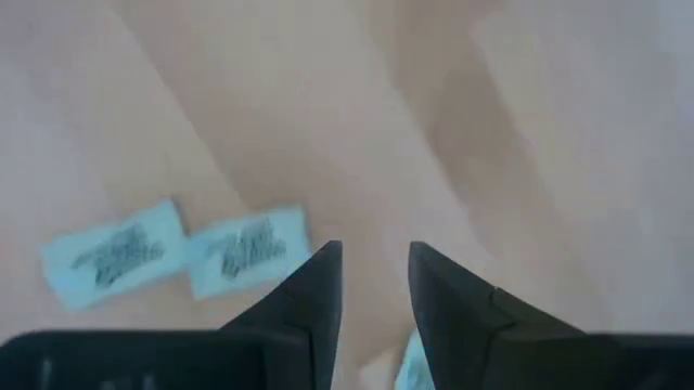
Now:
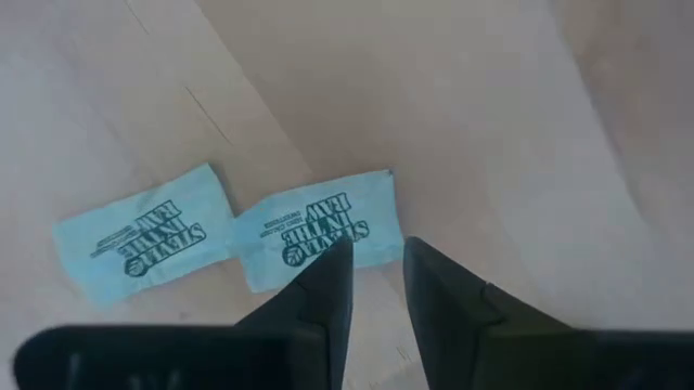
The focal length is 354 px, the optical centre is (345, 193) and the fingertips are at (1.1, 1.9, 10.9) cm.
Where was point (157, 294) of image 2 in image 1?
[119, 299]
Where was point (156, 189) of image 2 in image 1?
[128, 217]
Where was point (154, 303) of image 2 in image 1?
[116, 307]
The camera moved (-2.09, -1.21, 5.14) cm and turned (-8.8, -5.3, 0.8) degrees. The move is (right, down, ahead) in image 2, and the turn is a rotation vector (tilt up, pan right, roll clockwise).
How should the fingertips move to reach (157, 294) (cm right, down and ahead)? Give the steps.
Match in image 1: (119, 299)
Lens distortion: small
Without the rotation = (119, 299) rotated by (8.8, 5.3, -0.8) degrees = (170, 241)
Parallax in y = 241 − 294 = -53 px
Pixels from centre = 241 − 193 = 48 px
Depth = (focal length × move down − pixels from centre × move ahead) / parallax = (354 × (-1.21) − 48 × 5.14) / (-53) = (-428.34 − 246.72) / (-53) = -675.06 / (-53) = 12.7 cm
Right of the camera = (x − centre x) × depth / focal length = (157 − 345) × 12.7 / 354 = -6.7 cm
Down from the camera = (y − centre y) × depth / focal length = (294 − 193) × 12.7 / 354 = 3.6 cm
From the fingertips = (right, down, depth) − fingertips = (-6.7, 3.6, 12.7) − (1.1, 1.9, 10.9) = (-7.8, 1.7, 1.8) cm
Would closing now pinch that exact spot? no
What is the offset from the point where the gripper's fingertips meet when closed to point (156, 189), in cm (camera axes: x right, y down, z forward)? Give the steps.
Match in image 1: (128, 217)
Lens distortion: small
Without the rotation = (128, 217) rotated by (8.8, 5.3, -0.8) degrees = (171, 165)
Parallax in y = 165 − 189 = -24 px
Pixels from centre = 165 − 193 = -28 px
Depth = (focal length × move down − pixels from centre × move ahead) / parallax = (354 × (-1.21) − (-28) × 5.14) / (-24) = (-428.34 − (-143.92)) / (-24) = -284.42 / (-24) = 11.9 cm
Right of the camera = (x − centre x) × depth / focal length = (156 − 345) × 11.9 / 354 = -6.4 cm
Down from the camera = (y − centre y) × depth / focal length = (189 − 193) × 11.9 / 354 = -0.1 cm
From the fingertips = (right, down, depth) − fingertips = (-6.4, -0.1, 11.9) − (1.1, 1.9, 10.9) = (-7.5, -2.0, 1.0) cm
Would closing now pinch that exact spot? no
